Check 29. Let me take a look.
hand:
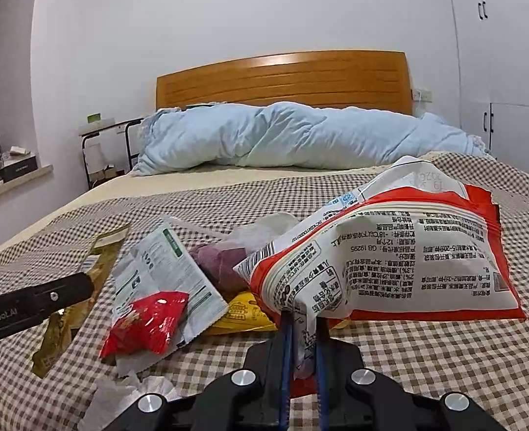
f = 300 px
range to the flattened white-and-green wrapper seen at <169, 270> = 31 cm
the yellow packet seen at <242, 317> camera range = 26 cm
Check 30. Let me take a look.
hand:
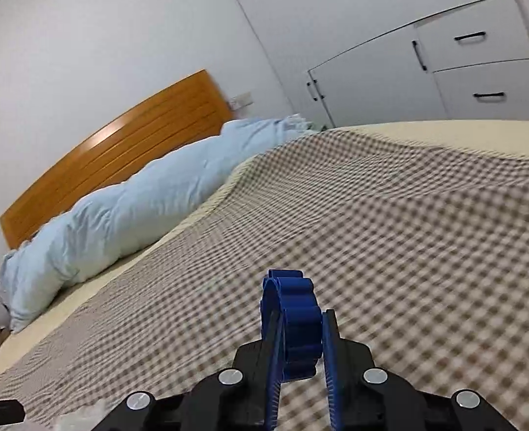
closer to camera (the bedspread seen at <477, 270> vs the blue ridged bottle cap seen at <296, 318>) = the blue ridged bottle cap
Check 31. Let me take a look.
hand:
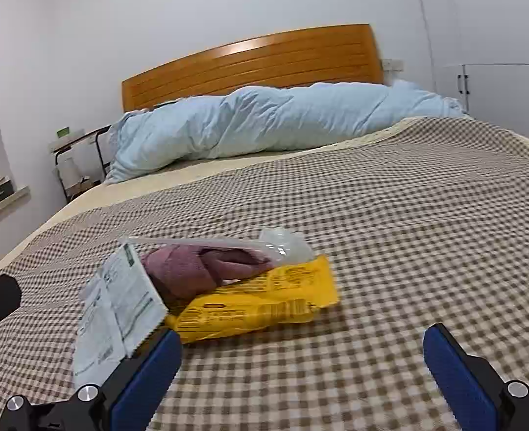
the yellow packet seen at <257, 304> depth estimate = 24 cm
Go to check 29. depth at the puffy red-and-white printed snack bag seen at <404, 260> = 9 cm
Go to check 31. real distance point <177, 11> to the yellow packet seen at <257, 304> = 223 cm
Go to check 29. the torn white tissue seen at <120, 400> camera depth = 18 cm
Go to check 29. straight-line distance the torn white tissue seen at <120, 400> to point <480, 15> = 228 cm
